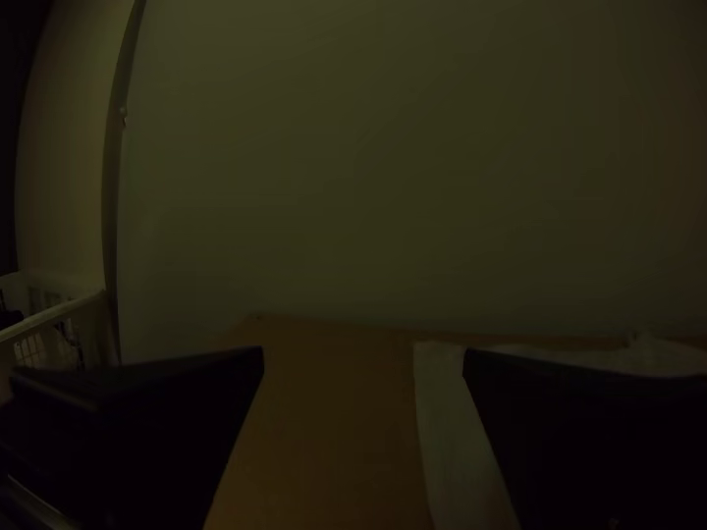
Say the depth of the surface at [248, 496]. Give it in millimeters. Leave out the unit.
196
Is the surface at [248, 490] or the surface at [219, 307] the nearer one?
surface at [248, 490]
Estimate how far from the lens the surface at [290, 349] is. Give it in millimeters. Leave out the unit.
451
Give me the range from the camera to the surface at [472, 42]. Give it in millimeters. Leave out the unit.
476
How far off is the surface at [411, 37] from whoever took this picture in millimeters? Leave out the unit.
487
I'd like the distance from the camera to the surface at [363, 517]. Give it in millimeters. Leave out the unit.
186
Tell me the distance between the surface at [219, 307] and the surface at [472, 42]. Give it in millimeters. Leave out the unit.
682
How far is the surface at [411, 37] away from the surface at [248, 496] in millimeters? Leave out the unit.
657
